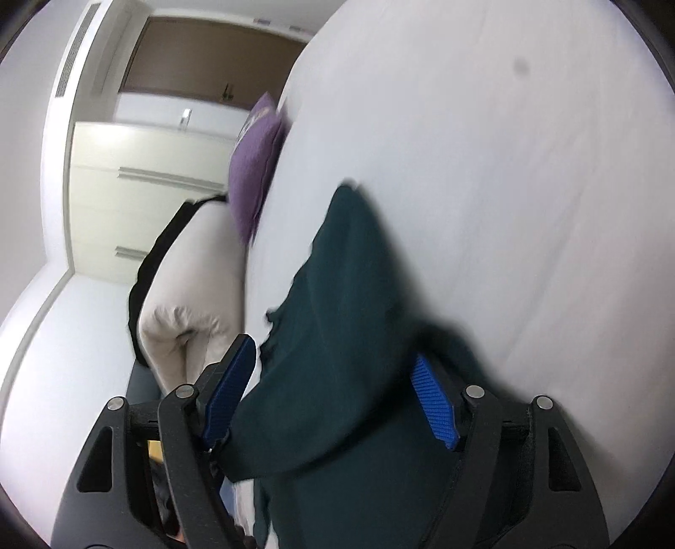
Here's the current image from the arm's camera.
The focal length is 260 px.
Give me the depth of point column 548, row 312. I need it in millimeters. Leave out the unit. 91
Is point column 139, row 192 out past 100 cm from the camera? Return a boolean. true
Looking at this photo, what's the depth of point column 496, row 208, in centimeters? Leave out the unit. 12.5
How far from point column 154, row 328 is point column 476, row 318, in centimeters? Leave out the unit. 78.7
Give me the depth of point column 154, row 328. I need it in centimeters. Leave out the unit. 62.7
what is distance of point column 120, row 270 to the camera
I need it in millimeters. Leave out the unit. 2132
